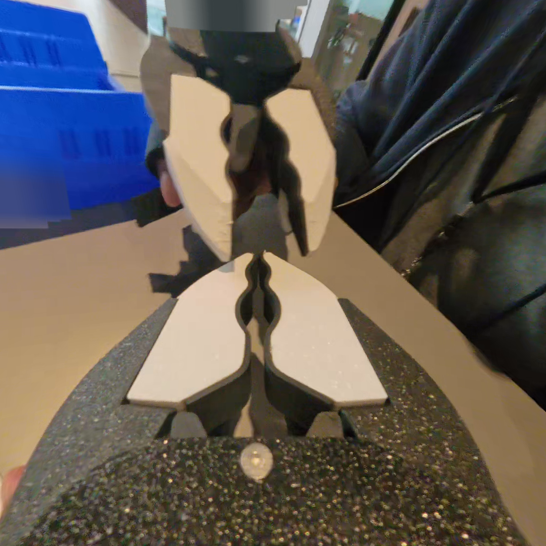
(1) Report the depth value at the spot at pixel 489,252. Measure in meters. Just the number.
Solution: 0.278
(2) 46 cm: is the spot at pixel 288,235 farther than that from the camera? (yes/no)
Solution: No
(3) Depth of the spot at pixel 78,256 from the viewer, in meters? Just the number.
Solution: 0.212
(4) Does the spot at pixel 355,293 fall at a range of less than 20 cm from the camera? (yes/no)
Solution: No
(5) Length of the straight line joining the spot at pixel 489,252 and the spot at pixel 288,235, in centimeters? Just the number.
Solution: 20.2
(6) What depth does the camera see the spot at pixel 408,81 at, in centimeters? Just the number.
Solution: 31.6
